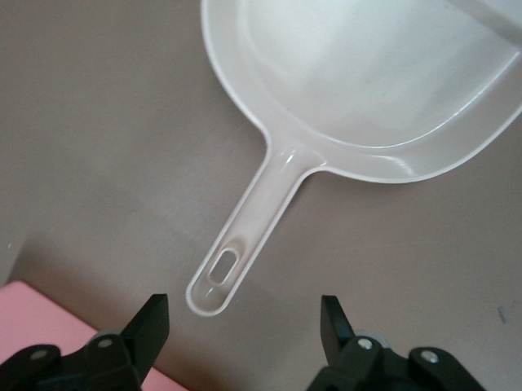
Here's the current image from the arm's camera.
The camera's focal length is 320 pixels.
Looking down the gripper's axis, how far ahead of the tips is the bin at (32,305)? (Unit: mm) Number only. 175
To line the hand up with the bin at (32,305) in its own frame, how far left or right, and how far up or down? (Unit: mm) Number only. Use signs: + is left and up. (245, -71)
